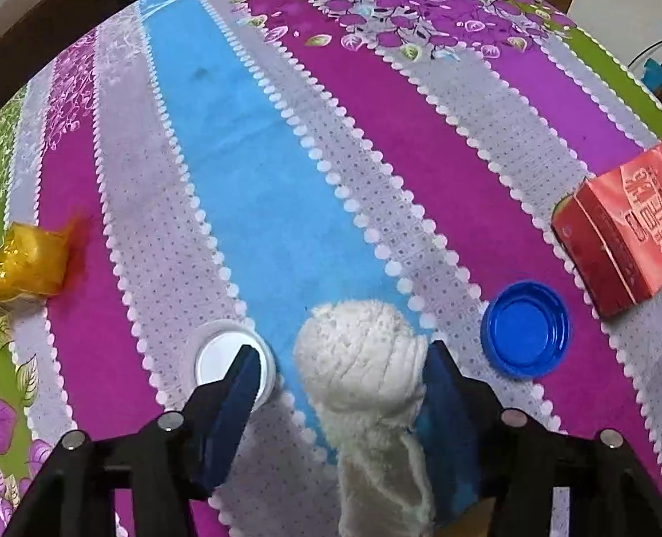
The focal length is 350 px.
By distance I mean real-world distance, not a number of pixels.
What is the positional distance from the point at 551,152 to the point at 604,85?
0.109 metres

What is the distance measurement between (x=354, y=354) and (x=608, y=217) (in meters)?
0.110

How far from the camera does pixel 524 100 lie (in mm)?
170

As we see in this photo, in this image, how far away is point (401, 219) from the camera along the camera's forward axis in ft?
0.500

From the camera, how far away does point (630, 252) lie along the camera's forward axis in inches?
3.84

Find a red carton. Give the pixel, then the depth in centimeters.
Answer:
[641, 221], 10.2 centimeters

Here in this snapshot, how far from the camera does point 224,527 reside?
11.7 cm

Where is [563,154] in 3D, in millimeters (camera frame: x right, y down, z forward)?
(128, -64, 156)

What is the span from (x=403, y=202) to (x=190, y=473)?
13.5cm

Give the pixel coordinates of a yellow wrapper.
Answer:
[18,264]

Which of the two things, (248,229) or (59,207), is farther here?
(59,207)

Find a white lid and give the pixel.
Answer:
[221, 361]

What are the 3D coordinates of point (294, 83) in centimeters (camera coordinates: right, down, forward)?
(-2.2, -10.9, 18.7)

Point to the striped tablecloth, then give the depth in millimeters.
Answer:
(249,176), 168 millimeters

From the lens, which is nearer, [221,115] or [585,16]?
[221,115]

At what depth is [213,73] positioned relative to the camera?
7.86 inches

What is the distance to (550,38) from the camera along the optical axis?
191 millimetres

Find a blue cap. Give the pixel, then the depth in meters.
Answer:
(525, 327), 0.130 meters

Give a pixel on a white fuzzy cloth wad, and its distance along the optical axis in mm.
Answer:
(364,370), 100 mm

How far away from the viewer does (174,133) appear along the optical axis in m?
0.185

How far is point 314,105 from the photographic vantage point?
179mm

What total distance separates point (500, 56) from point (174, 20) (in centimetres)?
27.8
